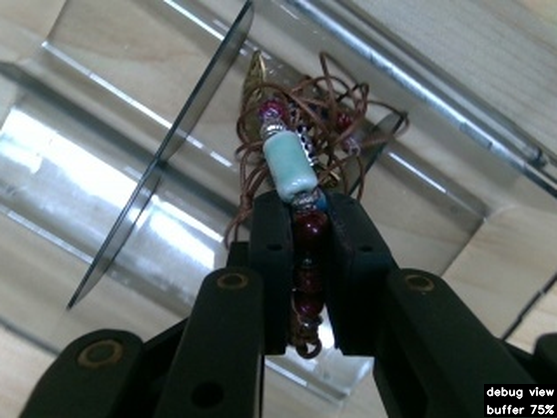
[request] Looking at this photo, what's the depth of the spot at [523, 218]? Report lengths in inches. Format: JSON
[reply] {"estimate_in": 6.0}
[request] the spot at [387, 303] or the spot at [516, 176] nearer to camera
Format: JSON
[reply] {"estimate": "spot at [387, 303]"}
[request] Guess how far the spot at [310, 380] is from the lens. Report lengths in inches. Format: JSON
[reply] {"estimate_in": 6.6}
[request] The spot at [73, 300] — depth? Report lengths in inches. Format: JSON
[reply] {"estimate_in": 6.1}
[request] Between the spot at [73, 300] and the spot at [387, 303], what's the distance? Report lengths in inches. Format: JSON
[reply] {"estimate_in": 5.3}
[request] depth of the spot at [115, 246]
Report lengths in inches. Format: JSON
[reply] {"estimate_in": 6.0}
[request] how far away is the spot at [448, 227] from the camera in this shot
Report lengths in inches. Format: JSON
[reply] {"estimate_in": 6.1}
